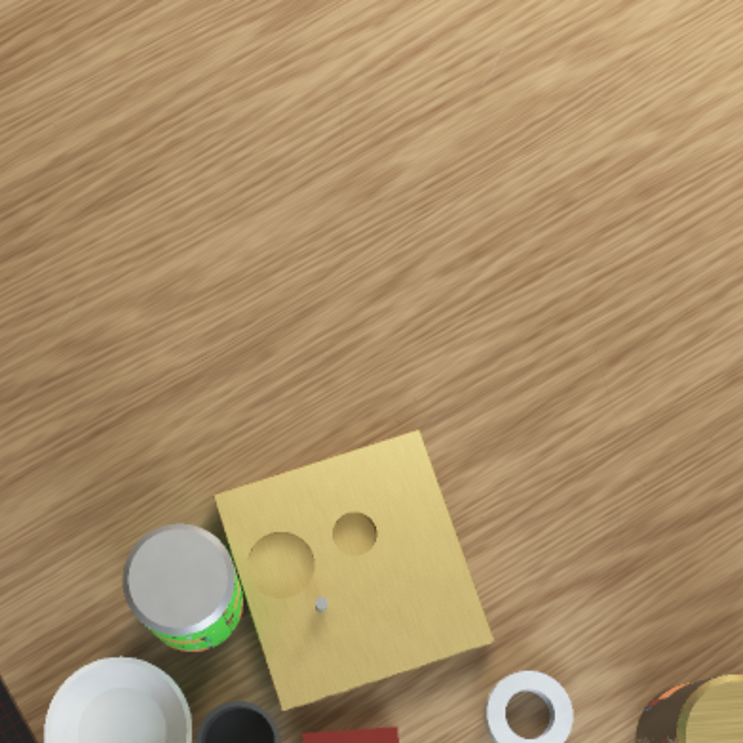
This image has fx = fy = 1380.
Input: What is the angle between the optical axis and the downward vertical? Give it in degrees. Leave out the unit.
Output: 17
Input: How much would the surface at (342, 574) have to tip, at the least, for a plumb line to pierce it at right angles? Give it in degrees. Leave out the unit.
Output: 0
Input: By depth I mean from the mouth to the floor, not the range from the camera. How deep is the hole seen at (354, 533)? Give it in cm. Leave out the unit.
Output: 1.2
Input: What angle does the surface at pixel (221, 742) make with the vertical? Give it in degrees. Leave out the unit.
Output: 90
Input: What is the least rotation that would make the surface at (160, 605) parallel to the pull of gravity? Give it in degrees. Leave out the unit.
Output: 90
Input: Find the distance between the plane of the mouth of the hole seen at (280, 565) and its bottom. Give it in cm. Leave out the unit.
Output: 0.7
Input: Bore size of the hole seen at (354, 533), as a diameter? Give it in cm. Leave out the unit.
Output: 2.9
